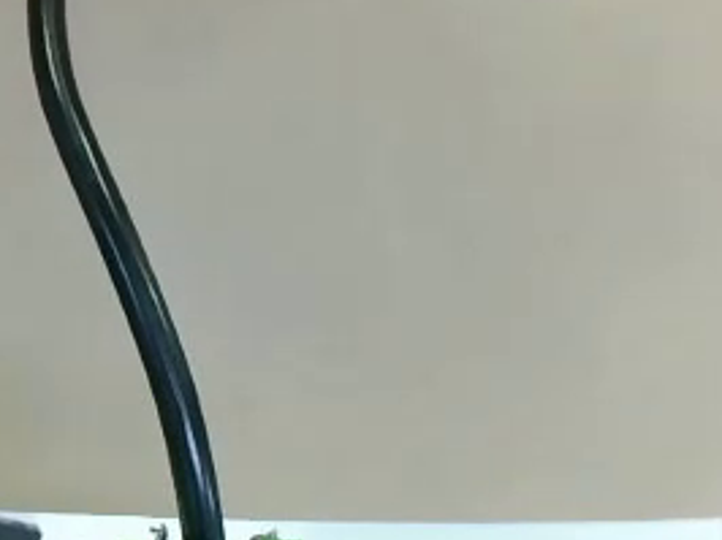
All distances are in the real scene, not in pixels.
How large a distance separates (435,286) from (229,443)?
0.275ft

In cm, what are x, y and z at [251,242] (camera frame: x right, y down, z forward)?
(-3.2, -0.8, 29.1)

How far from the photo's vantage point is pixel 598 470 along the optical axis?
1.138 ft

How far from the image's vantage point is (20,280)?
26.1cm

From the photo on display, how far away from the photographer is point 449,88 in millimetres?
322

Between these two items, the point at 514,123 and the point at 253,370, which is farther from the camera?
the point at 514,123

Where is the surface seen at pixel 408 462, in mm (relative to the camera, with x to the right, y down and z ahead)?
(16, 61, 312)

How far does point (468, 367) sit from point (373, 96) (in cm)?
9.3

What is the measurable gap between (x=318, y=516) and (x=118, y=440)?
6.9 centimetres

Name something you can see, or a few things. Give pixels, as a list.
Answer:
- cable [96,185]

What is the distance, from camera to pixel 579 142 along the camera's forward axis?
34.5cm

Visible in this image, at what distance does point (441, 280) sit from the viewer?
31.8cm

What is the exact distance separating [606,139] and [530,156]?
3.6cm

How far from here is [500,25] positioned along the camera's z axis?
33.3 cm

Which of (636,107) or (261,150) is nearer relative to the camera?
(261,150)

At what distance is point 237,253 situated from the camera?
0.29m

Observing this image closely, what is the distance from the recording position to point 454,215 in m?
0.32

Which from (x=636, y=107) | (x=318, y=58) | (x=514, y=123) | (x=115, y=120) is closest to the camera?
(x=115, y=120)
